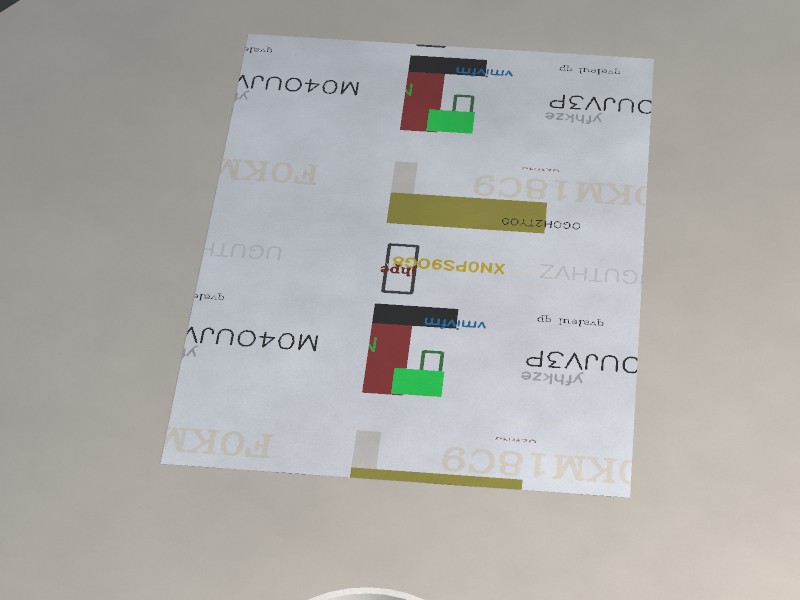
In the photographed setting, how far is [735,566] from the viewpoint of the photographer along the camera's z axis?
1260 millimetres

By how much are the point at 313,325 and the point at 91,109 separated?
0.625ft

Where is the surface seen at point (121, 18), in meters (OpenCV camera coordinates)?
(-0.145, -0.147, 1.517)

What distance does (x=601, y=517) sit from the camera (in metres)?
1.279

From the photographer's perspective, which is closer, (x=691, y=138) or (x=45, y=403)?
(x=45, y=403)

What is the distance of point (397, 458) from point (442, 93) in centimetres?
24.7

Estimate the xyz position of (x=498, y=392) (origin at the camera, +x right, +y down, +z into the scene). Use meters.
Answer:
(0.045, 0.042, 1.331)

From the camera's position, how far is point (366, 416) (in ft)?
4.334

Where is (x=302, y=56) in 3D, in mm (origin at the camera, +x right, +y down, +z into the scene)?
(-50, -125, 1496)

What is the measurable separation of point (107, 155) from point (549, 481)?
301mm

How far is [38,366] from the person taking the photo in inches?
52.90

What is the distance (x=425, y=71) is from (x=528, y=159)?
8.3 cm

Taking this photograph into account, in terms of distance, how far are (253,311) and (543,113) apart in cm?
19.8

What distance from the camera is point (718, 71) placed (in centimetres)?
148.7

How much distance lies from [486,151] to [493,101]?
0.038 metres

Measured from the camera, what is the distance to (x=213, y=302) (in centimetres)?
137.2

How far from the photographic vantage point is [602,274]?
1385 millimetres

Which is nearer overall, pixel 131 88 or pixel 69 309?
pixel 69 309

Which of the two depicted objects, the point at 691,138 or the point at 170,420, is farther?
the point at 691,138

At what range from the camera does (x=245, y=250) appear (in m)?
1.396

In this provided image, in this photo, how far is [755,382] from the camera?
1.336m
